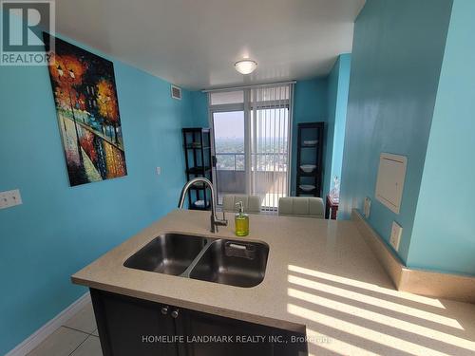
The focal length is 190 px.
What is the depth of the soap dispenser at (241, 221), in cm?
116.6
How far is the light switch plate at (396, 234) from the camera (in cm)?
82.3
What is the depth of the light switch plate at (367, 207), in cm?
115.7
